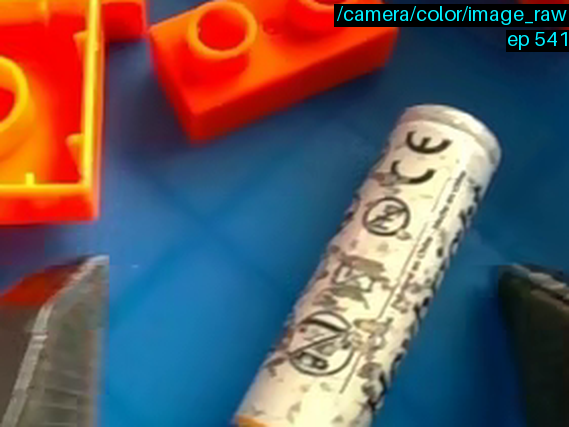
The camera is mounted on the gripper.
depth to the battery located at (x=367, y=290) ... 0.095 m
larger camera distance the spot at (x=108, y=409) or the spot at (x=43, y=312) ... the spot at (x=108, y=409)
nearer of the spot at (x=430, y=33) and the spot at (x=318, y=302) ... the spot at (x=318, y=302)
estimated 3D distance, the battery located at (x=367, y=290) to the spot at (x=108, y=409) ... 0.035 m
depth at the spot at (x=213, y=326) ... 0.105 m
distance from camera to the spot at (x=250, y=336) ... 0.105 m
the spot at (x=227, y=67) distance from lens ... 0.109 m
